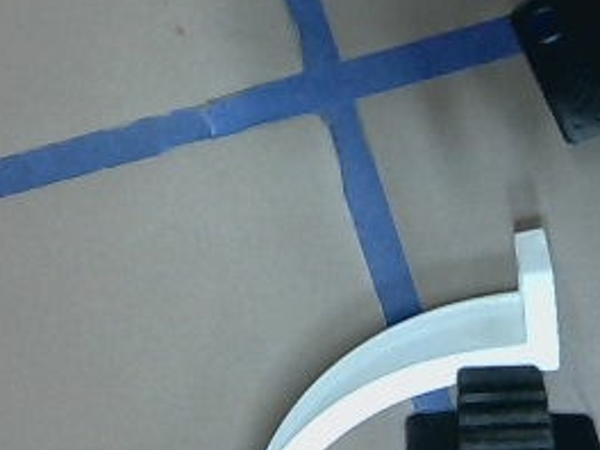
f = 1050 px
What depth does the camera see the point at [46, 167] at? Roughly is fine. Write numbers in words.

eleven inches

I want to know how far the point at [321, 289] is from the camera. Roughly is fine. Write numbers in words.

eleven inches

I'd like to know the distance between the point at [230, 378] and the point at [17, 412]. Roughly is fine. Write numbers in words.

two inches

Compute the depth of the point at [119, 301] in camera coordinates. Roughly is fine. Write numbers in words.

eleven inches

